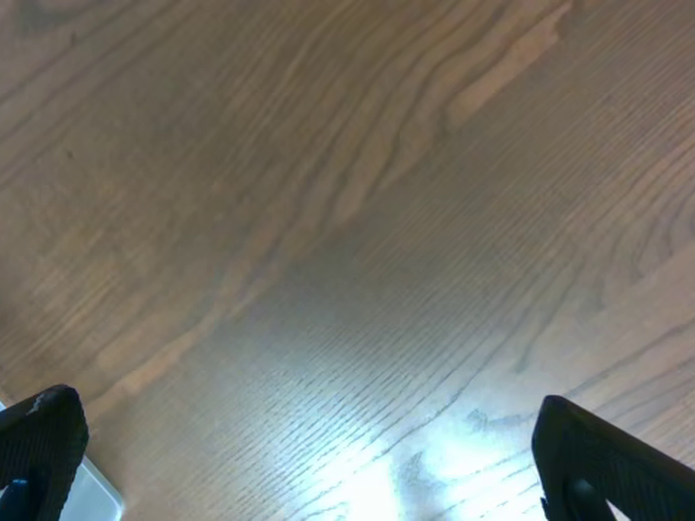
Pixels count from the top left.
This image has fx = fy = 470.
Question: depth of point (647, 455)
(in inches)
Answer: 2.9 in.

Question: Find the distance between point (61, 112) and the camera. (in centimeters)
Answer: 33.7 cm.

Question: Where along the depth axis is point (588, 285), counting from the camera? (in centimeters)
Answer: 37.6 cm.

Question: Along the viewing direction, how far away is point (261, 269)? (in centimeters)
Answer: 36.0 cm.

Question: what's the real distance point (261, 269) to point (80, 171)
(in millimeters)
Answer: 159 mm.

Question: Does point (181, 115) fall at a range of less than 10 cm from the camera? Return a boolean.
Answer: False

